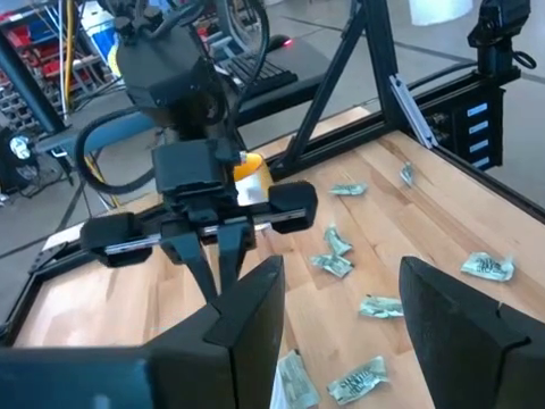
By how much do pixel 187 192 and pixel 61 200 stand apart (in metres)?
3.581

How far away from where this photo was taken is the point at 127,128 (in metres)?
0.894

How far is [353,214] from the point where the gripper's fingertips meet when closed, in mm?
444

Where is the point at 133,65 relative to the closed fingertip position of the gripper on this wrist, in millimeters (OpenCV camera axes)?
(-120, -120, 166)

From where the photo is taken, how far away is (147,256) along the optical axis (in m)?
0.333

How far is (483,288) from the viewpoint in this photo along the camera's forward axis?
0.364 m

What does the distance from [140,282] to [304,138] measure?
37.5 centimetres

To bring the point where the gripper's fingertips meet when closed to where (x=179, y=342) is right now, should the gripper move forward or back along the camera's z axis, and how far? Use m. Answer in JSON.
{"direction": "back", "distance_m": 0.047}

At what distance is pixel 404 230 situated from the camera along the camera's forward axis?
0.475m

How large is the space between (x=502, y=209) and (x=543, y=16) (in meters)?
3.488

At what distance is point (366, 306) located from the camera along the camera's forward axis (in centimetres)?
39.6

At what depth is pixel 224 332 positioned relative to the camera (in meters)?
0.064

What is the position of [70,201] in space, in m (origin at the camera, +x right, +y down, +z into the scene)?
(-1.708, -0.023, 3.316)

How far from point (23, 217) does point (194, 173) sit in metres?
3.780

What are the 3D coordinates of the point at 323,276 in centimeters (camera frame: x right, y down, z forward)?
(6.5, 9.2, 46.3)

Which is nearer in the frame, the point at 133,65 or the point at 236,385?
the point at 236,385

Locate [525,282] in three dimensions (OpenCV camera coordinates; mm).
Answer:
(259, 80, 350)

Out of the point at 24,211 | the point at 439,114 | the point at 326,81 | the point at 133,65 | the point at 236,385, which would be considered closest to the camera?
the point at 236,385

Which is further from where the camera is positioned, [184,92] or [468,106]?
[468,106]

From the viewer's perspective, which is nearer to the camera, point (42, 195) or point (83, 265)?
point (83, 265)

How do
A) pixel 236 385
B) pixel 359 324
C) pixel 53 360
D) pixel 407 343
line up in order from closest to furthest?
pixel 53 360, pixel 236 385, pixel 407 343, pixel 359 324

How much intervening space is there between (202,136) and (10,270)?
297.3 centimetres

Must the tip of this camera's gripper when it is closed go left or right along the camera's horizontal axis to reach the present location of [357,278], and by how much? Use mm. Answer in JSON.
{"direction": "right", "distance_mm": 82}

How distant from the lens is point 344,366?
1.164ft

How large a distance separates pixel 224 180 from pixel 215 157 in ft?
0.061

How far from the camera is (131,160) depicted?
3.301 metres

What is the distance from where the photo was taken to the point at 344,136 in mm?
712
